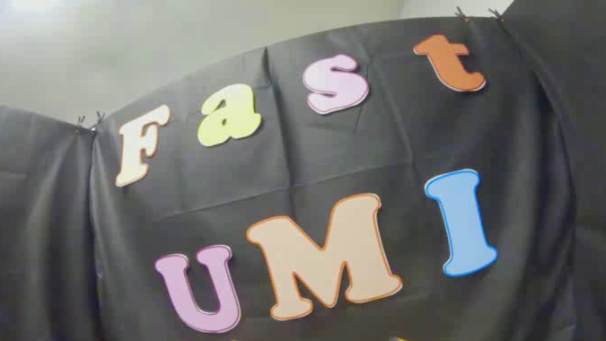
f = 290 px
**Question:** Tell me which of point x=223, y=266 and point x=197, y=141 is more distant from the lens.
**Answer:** Point x=197, y=141.

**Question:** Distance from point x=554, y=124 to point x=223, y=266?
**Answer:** 46.2in.

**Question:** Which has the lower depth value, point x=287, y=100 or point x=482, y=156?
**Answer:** Point x=482, y=156.

